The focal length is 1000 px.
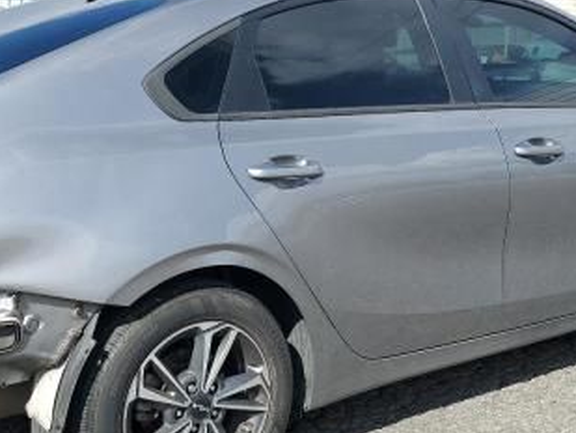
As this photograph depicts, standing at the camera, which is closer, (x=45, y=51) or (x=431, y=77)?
(x=45, y=51)

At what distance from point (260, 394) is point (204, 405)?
0.21 meters

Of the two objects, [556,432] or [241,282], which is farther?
[556,432]

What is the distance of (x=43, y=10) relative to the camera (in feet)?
11.8

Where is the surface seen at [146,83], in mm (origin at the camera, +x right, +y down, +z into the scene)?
(-426, -400, 3003)

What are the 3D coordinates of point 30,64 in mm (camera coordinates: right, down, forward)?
(-750, -443, 2896)

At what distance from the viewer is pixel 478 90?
12.5ft

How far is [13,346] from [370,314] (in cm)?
128

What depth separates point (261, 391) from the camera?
3211 mm

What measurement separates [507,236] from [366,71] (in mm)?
840

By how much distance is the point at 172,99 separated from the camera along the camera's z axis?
3.03m

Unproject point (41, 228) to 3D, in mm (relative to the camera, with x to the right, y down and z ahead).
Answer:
(-664, 32, 2673)

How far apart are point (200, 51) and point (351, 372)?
3.96ft

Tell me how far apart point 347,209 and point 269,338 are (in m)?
0.49

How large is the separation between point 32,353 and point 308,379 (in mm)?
1037

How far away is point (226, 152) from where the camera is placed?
10.0 feet

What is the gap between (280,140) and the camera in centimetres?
319

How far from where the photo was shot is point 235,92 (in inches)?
125

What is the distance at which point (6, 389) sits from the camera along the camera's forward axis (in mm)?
2796

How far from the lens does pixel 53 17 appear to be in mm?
3403
